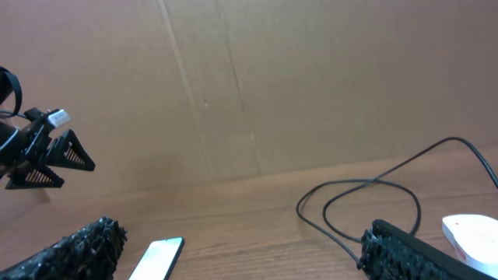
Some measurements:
1. The phone at (154, 267) — left of the gripper or not? Return a boolean.
true
2. Hand frame: the phone at (154, 267)'s up/down offset from the tool axis, in meters?
down 0.320
3. What advance is still needed to bring the fingertips level with the phone at (154, 267), in meters? Just the number.
0.235
